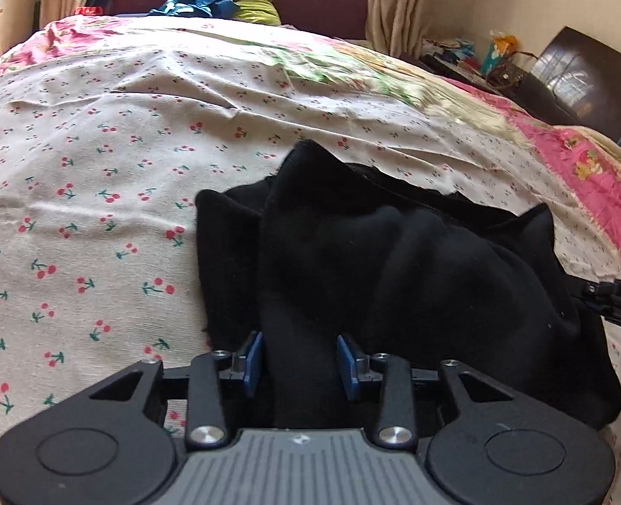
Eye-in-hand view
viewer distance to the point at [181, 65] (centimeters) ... 36
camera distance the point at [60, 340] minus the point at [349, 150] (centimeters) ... -21
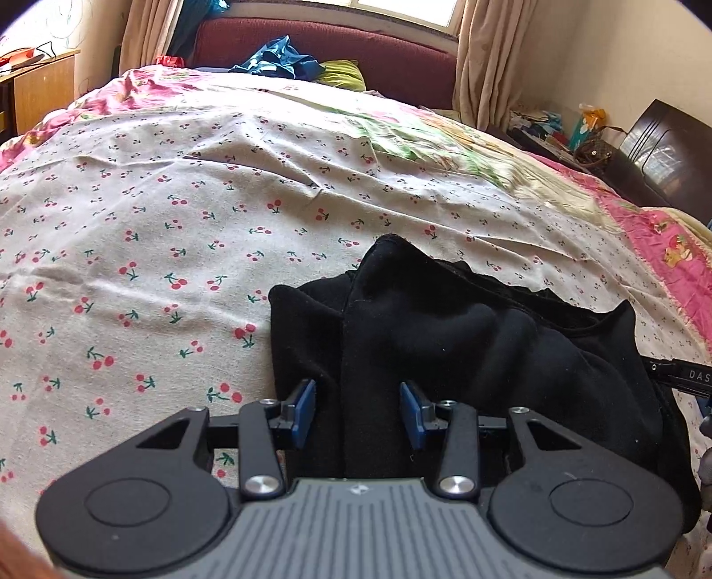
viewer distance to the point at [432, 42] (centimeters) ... 153
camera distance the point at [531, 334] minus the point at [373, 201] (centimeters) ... -15
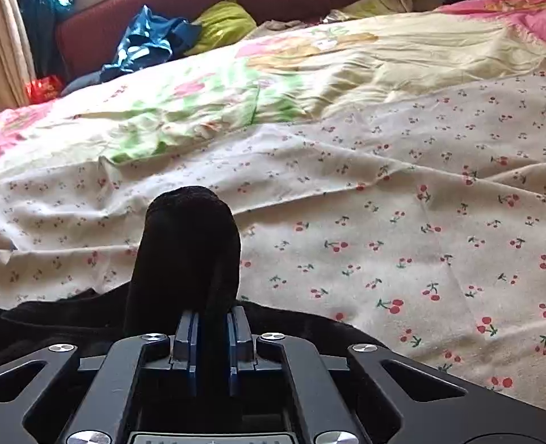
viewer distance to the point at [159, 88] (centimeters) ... 91
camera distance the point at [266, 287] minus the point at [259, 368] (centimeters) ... 22
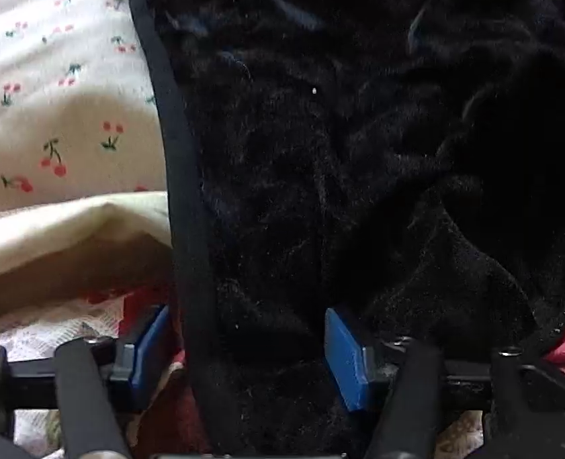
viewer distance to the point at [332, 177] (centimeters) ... 19
